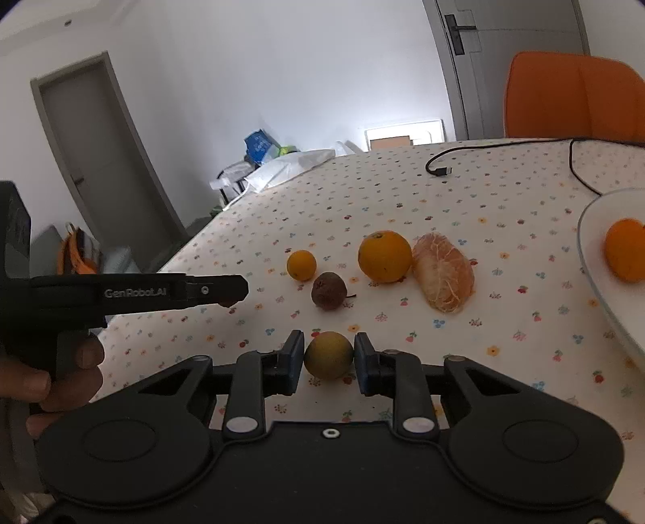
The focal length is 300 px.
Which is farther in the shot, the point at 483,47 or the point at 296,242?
the point at 483,47

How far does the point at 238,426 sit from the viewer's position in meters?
0.056

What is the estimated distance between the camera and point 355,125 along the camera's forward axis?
1.647 m

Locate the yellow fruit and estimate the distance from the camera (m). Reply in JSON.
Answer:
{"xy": [329, 355], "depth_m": 0.122}

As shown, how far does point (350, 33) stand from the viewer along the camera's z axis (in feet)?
4.205

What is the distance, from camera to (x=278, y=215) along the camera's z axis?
38.4 cm

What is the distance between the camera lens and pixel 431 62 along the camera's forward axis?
124.4cm

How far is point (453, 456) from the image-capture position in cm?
4.5

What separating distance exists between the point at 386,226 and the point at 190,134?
7.790 feet

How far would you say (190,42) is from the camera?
5.029ft

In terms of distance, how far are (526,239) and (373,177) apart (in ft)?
0.798

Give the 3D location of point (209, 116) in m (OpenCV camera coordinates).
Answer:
(-0.907, -1.118, 1.915)

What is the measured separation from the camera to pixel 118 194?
6.740 ft

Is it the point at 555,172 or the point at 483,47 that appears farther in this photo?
the point at 483,47

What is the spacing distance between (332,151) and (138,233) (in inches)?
95.09

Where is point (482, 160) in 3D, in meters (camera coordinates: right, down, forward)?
(0.204, -0.143, 0.350)

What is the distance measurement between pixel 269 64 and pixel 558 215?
1.891m
